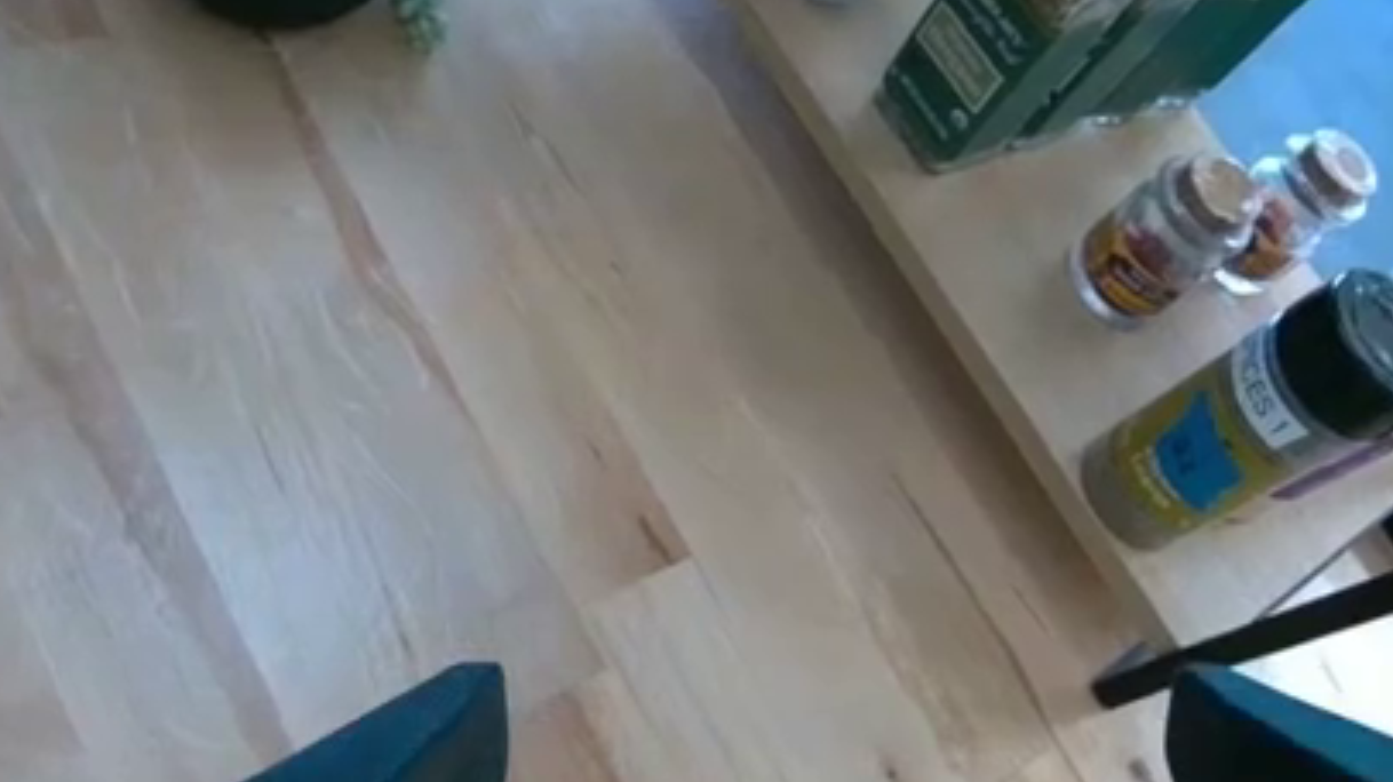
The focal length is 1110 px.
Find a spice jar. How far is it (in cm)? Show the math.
Pixel: (1171, 234)
Opposite edges: (1129, 198), (1201, 280)
Size in pixels = √((1201 - 1129)² + (280 - 198)²) = 109 px
Actual size ≈ 3.8 cm
Depth = focal length · actual size / size in pixels = 1110 · 3.8 / 109 = 38.7 cm
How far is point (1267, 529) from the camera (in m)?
0.396
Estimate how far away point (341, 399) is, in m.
0.331
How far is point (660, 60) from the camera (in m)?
0.436
